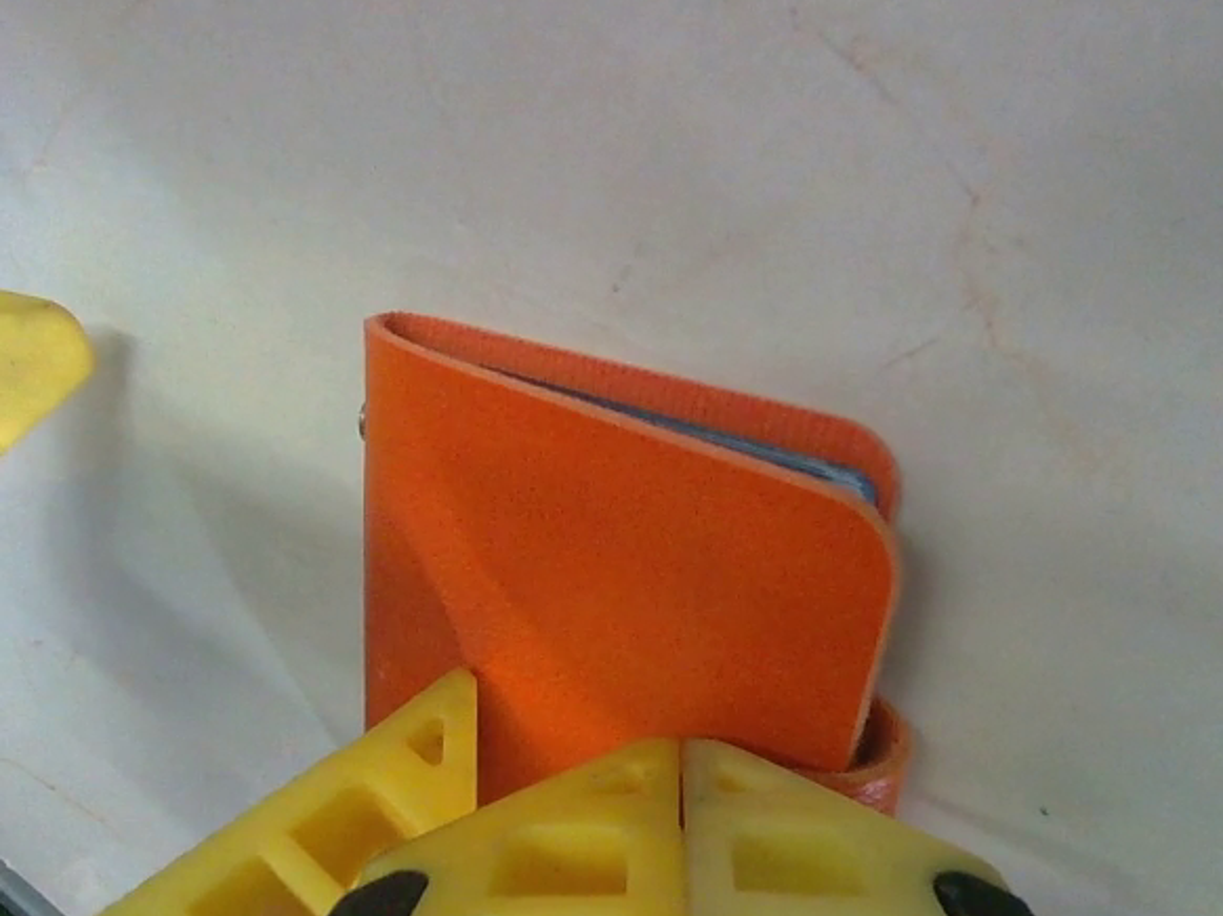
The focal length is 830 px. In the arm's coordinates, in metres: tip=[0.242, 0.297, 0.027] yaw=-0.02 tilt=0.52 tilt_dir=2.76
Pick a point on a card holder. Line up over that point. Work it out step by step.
Card holder: at (633, 549)
Where the gripper would land: (734, 716)
Error right in the image ≈ -0.008 m
Error up in the image ≈ 0.026 m
Image right, in the arm's axes = (cos(yaw), sin(yaw)) = (cos(-0.02), sin(-0.02)) = (1.000, -0.020)
Image up, in the arm's axes = (-sin(yaw), cos(yaw)) = (0.020, 1.000)
Move = error right · image right + error up · image up = -0.008 · (1.000, -0.020) + 0.026 · (0.020, 1.000) = (-0.007, 0.026) m
Target = tip + move = (0.242, 0.297) + (-0.007, 0.026) = (0.235, 0.323) m
Length of the move = √((-0.007)² + 0.026²) = 0.027 m
Lined up before moving (within 0.02 m)? 0.027 ≥ 0.02, so no
